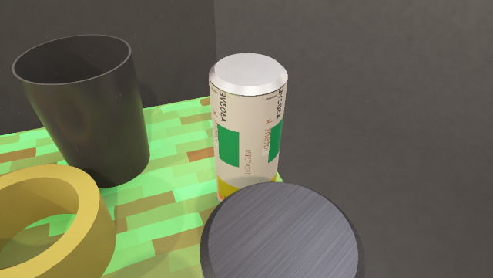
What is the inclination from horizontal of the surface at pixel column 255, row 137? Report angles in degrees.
~90°
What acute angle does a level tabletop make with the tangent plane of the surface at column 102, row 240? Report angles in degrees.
~90°
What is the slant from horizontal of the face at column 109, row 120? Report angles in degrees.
~87°
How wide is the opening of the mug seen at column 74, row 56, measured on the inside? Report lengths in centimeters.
~8.4 cm
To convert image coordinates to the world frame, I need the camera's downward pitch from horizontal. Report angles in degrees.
~41°
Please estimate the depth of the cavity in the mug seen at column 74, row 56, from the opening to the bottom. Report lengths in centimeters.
~11.4 cm
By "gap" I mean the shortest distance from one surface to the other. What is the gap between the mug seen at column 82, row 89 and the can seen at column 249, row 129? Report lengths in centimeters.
~7.6 cm
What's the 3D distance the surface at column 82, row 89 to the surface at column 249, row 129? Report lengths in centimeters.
~12.6 cm
